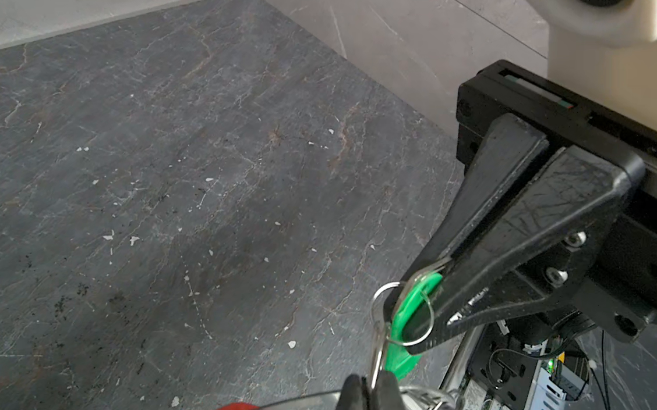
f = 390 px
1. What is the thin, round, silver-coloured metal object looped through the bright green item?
A metal ring
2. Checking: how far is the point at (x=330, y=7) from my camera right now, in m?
0.801 m
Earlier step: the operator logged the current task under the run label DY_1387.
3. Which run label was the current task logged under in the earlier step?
The current task was logged under the run label DY_1387.
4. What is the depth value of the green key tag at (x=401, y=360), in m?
0.127 m
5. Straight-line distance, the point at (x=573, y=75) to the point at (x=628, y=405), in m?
0.515 m
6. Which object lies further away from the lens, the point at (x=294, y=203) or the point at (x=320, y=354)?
The point at (x=294, y=203)
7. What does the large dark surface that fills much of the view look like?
Dark grey, marble-patterned surface with pale specks
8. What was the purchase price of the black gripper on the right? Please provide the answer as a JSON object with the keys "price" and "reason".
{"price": null, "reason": "The price cannot be determined from the photo."}
